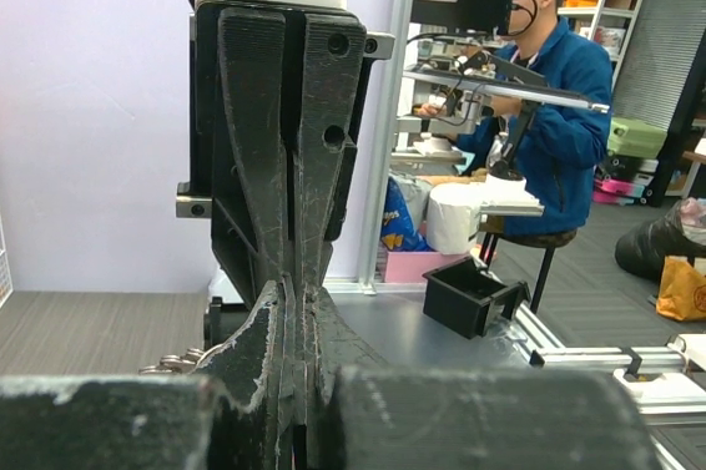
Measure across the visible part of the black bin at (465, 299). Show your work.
Physical size ≈ 16.3 cm
Opposite edges: (424, 276), (512, 317)
Size in pixels = √((512 - 424)² + (317 - 276)²) = 97 px
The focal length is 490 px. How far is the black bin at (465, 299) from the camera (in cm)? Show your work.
Depth = focal length × physical size / size in pixels = 490 × 16.3 / 97 = 82.3 cm
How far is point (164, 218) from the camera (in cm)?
85.8
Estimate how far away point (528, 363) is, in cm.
76.0
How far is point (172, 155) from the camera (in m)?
0.82
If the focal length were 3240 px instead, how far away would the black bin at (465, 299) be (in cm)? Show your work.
Depth = focal length × physical size / size in pixels = 3240 × 16.3 / 97 = 544.5 cm
